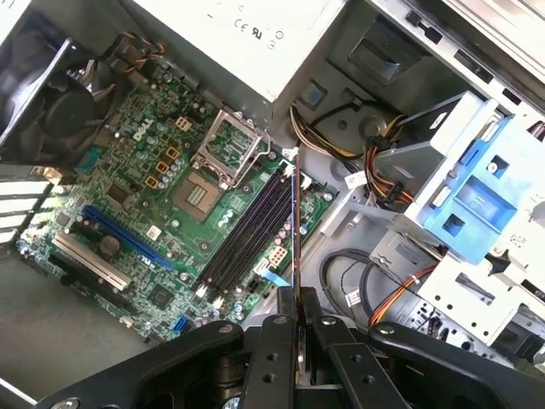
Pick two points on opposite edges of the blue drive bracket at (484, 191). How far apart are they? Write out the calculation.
Real size ≈ 8.2 cm
Opposite edges: (445, 245), (528, 133)
Size in pixels = √((528 - 445)² + (245 - 133)²) = 139 px
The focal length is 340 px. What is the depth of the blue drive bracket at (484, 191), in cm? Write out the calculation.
Distance = focal length × real size / size in pixels = 340 × 8.2 / 139 = 20.1 cm
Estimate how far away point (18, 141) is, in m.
0.216
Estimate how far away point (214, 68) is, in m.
0.226
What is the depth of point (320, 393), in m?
0.081
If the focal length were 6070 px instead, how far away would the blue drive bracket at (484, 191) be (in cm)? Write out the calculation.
Distance = focal length × real size / size in pixels = 6070 × 8.2 / 139 = 358.1 cm
